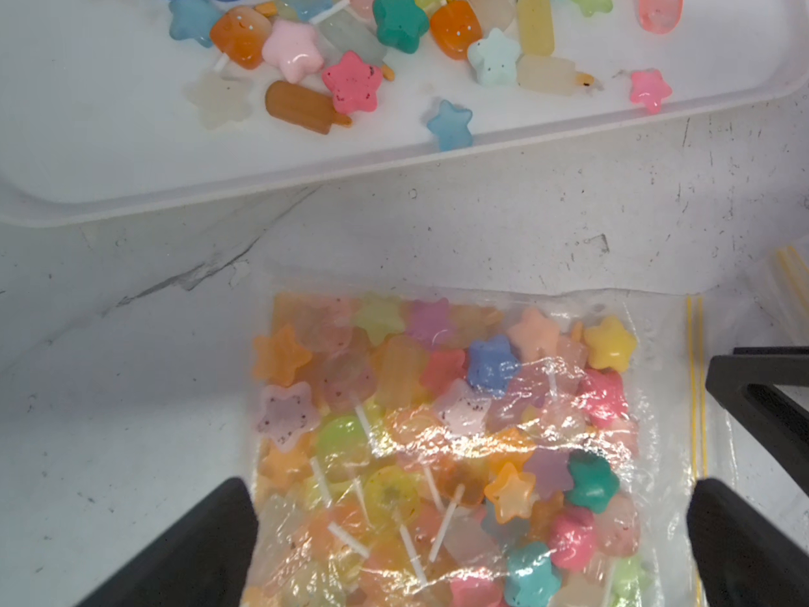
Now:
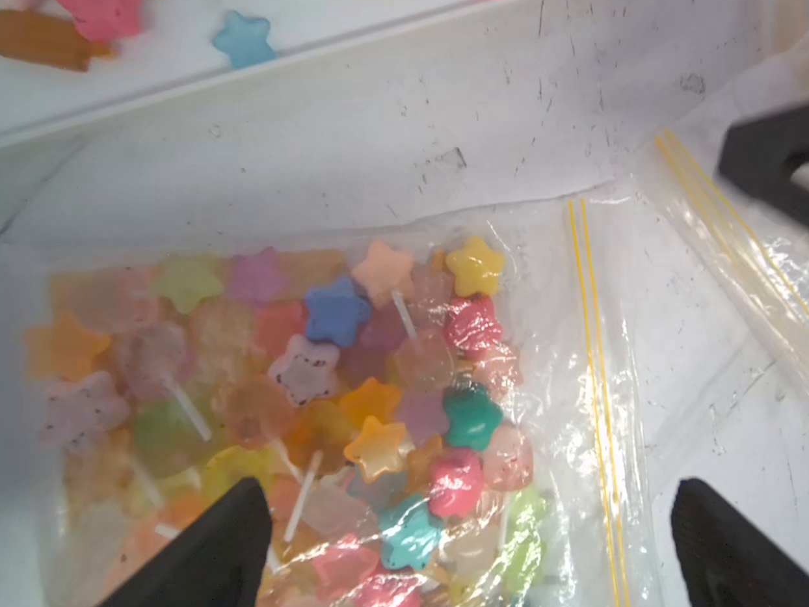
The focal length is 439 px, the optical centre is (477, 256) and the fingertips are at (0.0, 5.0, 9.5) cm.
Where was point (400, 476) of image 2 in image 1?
[526, 523]
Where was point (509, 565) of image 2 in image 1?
out of view
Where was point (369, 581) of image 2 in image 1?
out of view
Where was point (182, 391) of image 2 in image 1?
[362, 411]
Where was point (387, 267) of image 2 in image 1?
[538, 331]
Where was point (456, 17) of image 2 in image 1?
[622, 127]
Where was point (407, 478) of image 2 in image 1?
[530, 526]
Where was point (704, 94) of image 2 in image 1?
out of view
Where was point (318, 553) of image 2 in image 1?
[458, 578]
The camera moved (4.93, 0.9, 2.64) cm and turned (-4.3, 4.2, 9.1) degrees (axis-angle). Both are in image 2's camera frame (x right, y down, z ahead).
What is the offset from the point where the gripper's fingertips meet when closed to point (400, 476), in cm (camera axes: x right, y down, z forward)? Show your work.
Same point in image 1: (526, 523)
Lens distortion: small
Corrected for the turn = (526, 523) rotated by (4.3, -4.2, -9.1) degrees = (529, 470)
Shift in x = 529 − 400 = 129 px
Pixels from centre = 529 − 477 = 52 px
Depth = (focal length × move right − pixels from centre × move ahead) ÷ shift = (439 × 4.93 − 52 × 2.64) ÷ 129 = (2164.27 − 137.28) ÷ 129 = 2026.99 ÷ 129 = 15.7 cm
Right of the camera ≈ -2.8 cm
Down from the camera ≈ 7.4 cm
From the fingertips = (right, down, depth) − fingertips = (-2.8, 7.4, 15.7) − (0.0, 5.0, 9.5) = (-2.8, 2.4, 6.2) cm
Between the fingers? no
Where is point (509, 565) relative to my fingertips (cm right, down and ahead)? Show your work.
Same point in image 1: out of view, so can't triangulate
Depth ≈ 17.2 cm
Right of the camera ≈ 1.3 cm
Down from the camera ≈ 11.4 cm
From the fingertips = (right, down, depth) − fingertips = (1.3, 11.4, 17.2) − (0.0, 5.0, 9.5) = (1.3, 6.4, 7.7) cm
Between the fingers? no
